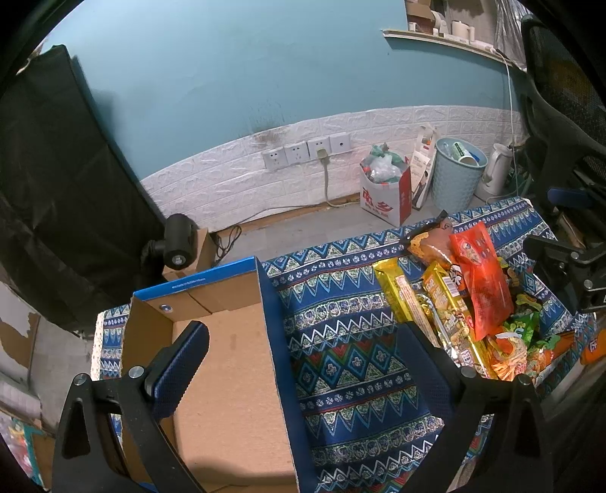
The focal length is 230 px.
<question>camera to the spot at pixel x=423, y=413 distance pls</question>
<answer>~8.8 inches.</answer>
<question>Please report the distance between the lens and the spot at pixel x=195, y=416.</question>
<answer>~10.6 inches.</answer>
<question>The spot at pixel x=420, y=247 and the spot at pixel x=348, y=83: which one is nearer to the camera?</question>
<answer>The spot at pixel x=420, y=247.</answer>
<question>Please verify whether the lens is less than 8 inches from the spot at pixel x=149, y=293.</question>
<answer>No.</answer>
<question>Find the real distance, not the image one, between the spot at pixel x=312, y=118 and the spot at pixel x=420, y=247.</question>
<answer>~24.9 inches.</answer>
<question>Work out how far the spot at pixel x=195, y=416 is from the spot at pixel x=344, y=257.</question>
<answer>~14.2 inches.</answer>
